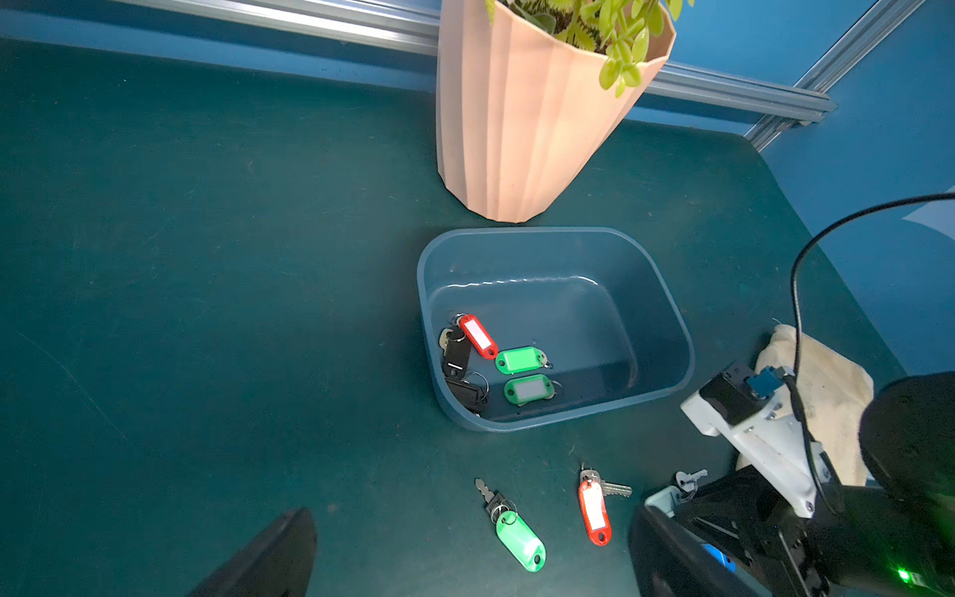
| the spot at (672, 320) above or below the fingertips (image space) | Above. |
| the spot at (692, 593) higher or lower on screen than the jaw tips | Lower. |
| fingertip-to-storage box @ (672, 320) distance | 297 millimeters. |
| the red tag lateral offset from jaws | Right 5 millimeters. |
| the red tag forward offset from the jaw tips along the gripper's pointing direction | 199 millimeters. |
